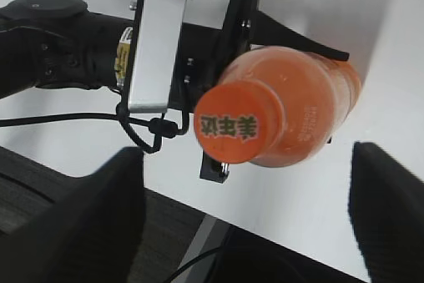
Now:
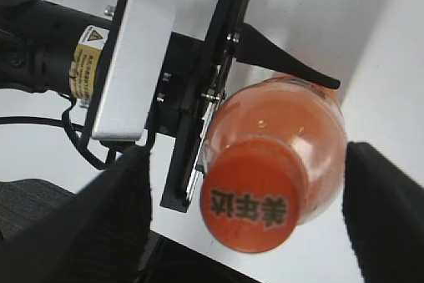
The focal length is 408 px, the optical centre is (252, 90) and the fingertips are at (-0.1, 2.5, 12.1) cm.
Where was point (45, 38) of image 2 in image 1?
[93, 41]
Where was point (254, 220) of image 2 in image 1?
[234, 136]
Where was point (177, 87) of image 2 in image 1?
[200, 69]
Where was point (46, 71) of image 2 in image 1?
[96, 68]
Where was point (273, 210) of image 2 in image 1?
[246, 126]
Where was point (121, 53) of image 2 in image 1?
[143, 39]
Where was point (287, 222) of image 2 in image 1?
[258, 135]
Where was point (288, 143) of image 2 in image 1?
[270, 85]
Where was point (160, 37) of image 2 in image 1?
[173, 21]
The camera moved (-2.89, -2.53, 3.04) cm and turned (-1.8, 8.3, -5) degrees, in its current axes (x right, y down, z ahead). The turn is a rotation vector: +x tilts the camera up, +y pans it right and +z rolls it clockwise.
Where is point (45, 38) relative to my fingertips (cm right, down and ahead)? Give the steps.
Match in image 1: (93, 41)
Lens distortion: small
Without the rotation = (93, 41) rotated by (1.8, -8.3, 5) degrees = (25, 7)
Shift in y = 7 - 38 = -31 px
Pixels from centre = 7 - 90 = -83 px
Depth = (focal length * move down - pixels from centre * move ahead) / shift = (408 * (-2.53) - (-83) * 3.04) / (-31) = (-1032.24 - (-252.32)) / (-31) = -779.92 / (-31) = 25.2 cm
Right of the camera = (x - centre x) * depth / focal length = (45 - 252) * 25.2 / 408 = -12.8 cm
Down from the camera = (y - centre y) * depth / focal length = (38 - 90) * 25.2 / 408 = -3.2 cm
From the fingertips = (right, down, depth) - fingertips = (-12.8, -3.2, 25.2) - (-0.1, 2.5, 12.1) = (-12.7, -5.7, 13.1) cm
Would closing now pinch that exact spot? no
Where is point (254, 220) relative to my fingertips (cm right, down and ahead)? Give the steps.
Match in image 1: (234, 136)
Lens distortion: small
Without the rotation = (234, 136) rotated by (1.8, -8.3, 5) degrees = (171, 119)
Shift in y = 119 - 220 = -101 px
Pixels from centre = 119 - 90 = 29 px
Depth = (focal length * move down - pixels from centre * move ahead) / shift = (408 * (-2.53) - 29 * 3.04) / (-101) = (-1032.24 - 88.16) / (-101) = -1120.4 / (-101) = 11.1 cm
Right of the camera = (x - centre x) * depth / focal length = (254 - 252) * 11.1 / 408 = 0.1 cm
Down from the camera = (y - centre y) * depth / focal length = (220 - 90) * 11.1 / 408 = 3.5 cm
From the fingertips = (right, down, depth) - fingertips = (0.1, 3.5, 11.1) - (-0.1, 2.5, 12.1) = (0.2, 1.0, -1.0) cm
Would closing now pinch that exact spot? yes
